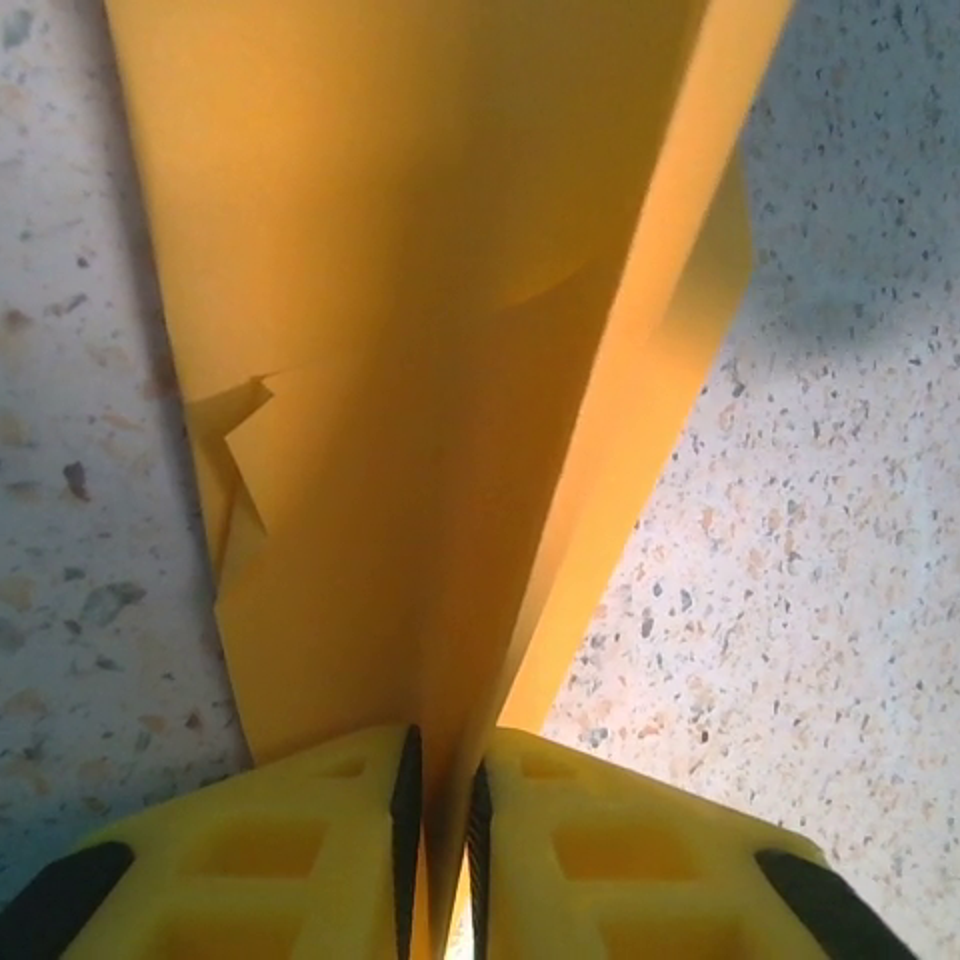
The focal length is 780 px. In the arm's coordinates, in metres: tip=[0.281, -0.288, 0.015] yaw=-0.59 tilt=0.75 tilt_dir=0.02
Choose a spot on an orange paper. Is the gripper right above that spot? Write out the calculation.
Orange paper: at (433, 361)
Where the gripper would land: (442, 764)
Gap right in the picture ≈ -0.001 m
Gap up in the picture ≈ 0.049 m
Picture right, in the arm's axes = (cos(yaw), sin(yaw)) = (cos(-0.59), sin(-0.59)) = (0.831, -0.556)
Picture up, in the arm's axes = (-sin(yaw), cos(yaw)) = (0.556, 0.831)
Move = gap right × picture right + gap up × picture up = -0.001 × (0.831, -0.556) + 0.049 × (0.556, 0.831) = (0.026, 0.041) m
Goal = tip + move = (0.281, -0.288) + (0.026, 0.041) = (0.307, -0.247) m
Length of the move = √(0.026² + 0.041²) = 0.049 m
Lined up (within 0.02 m)? 0.049 ≥ 0.02, so no
